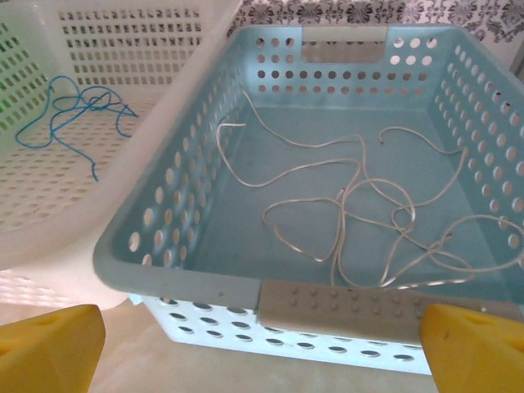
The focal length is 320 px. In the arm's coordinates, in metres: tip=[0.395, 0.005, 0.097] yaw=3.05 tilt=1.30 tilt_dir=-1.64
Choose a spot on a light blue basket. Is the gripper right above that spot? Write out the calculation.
Light blue basket: at (184, 282)
Where the gripper would land: (265, 332)
Error right in the picture ≈ -0.028 m
Error up in the picture ≈ 0.017 m
Picture right, in the arm's axes = (cos(yaw), sin(yaw)) = (cos(3.05), sin(3.05)) = (-0.996, 0.091)
Picture up, in the arm's axes = (-sin(yaw), cos(yaw)) = (-0.091, -0.996)
Move = error right * picture right + error up * picture up = -0.028 * (-0.996, 0.091) + 0.017 * (-0.091, -0.996) = (0.026, -0.019) m
Goal = tip + move = (0.395, 0.005) + (0.026, -0.019) = (0.421, -0.014) m
Distance to move = sqrt(0.026^2 + (-0.019)^2) = 0.032 m
Lined up (within 0.02 m)? 0.032 >= 0.02, so no
